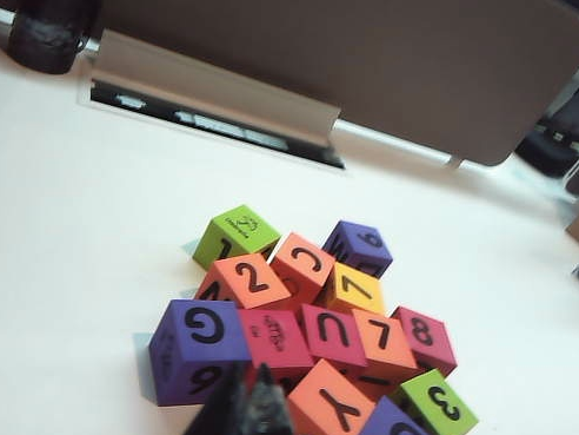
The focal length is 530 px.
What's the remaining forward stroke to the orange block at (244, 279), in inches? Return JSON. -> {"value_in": 10.5}
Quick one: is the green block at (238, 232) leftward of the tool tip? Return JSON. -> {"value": true}
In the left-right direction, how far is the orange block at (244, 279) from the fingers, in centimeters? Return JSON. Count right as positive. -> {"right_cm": -3.8}
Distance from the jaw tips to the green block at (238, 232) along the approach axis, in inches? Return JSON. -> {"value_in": 12.8}
